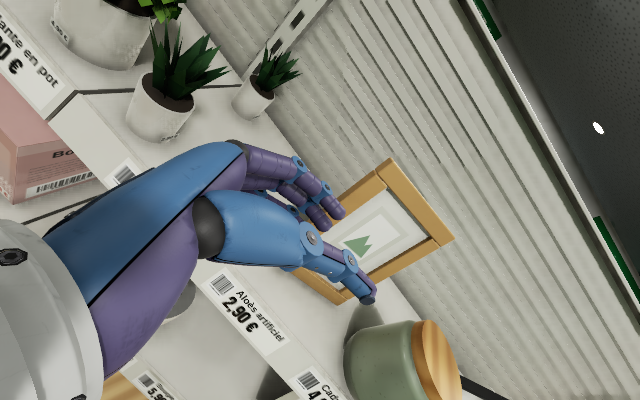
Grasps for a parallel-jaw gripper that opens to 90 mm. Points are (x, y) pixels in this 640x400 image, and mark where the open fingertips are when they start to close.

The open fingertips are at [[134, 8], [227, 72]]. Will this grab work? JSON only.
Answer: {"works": false, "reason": "misses"}

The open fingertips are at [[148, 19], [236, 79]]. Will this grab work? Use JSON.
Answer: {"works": false, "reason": "misses"}

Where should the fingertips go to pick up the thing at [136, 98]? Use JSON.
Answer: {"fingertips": [[143, 43], [225, 101]]}

